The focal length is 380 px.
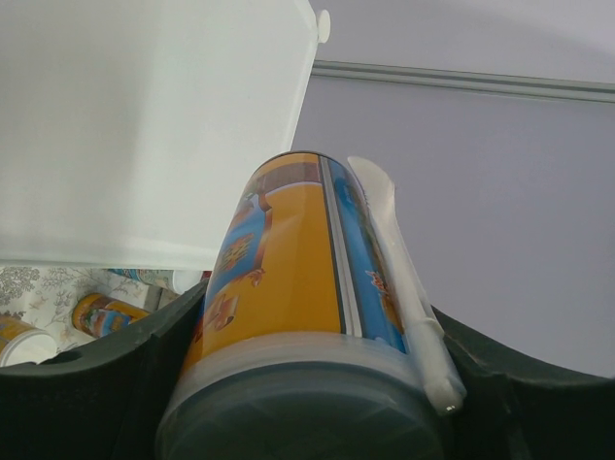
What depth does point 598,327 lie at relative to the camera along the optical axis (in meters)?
0.725

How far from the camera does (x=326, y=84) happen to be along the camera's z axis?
36.61 inches

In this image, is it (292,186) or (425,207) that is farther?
(425,207)

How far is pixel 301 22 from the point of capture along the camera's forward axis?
40.8 centimetres

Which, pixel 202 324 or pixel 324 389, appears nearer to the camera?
pixel 324 389

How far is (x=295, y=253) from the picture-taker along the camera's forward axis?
10.1cm

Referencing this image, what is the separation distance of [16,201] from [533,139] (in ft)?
2.871

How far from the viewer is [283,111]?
1.367 feet

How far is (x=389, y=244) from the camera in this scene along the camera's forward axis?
12.1cm

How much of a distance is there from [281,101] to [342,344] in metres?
0.370

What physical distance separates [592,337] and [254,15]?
32.71 inches

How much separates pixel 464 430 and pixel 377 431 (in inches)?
0.62

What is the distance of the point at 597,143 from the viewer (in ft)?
2.439

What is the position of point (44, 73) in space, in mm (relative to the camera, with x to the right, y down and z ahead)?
(-125, -75, 180)

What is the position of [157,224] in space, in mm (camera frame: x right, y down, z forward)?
(-109, -4, 274)

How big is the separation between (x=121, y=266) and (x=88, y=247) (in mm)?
32

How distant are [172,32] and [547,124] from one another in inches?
31.17

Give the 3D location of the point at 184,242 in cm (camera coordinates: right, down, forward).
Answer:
(-10.0, 1.0, 30.6)

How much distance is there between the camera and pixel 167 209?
281 millimetres

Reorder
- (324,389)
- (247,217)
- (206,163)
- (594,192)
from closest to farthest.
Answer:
(324,389), (247,217), (206,163), (594,192)

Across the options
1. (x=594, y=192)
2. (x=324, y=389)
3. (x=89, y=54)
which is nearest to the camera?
(x=324, y=389)

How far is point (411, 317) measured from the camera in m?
0.092

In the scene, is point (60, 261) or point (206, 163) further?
point (206, 163)
